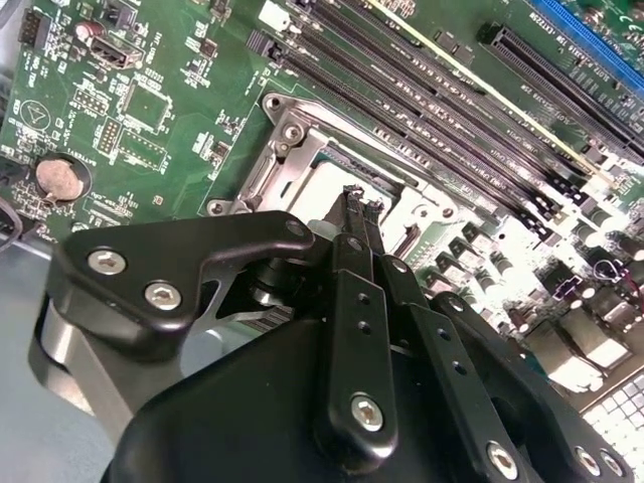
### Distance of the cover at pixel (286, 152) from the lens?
About 17.2 cm

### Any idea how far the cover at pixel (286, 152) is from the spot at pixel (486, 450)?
About 13.4 cm

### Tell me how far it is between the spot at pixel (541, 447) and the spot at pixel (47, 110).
About 20.8 cm

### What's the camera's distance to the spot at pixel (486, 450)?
About 6.8 cm

